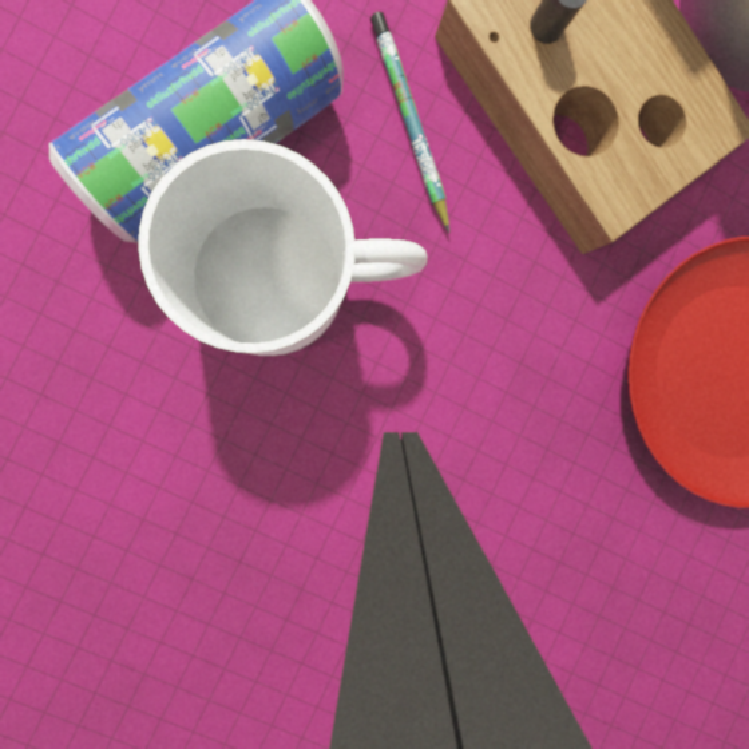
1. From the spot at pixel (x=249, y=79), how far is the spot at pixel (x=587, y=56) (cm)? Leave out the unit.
17.4
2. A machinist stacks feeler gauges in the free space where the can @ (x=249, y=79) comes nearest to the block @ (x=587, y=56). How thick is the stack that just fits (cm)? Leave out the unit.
6.7
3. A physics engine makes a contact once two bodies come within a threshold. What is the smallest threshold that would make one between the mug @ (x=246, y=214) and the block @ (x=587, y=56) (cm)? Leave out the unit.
9.2
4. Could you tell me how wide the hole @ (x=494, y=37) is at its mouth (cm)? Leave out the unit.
0.6
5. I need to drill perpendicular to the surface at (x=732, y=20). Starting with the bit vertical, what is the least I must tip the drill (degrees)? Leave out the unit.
77
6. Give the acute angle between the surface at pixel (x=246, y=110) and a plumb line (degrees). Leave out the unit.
49
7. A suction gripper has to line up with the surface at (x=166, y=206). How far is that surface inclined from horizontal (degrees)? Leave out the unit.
90
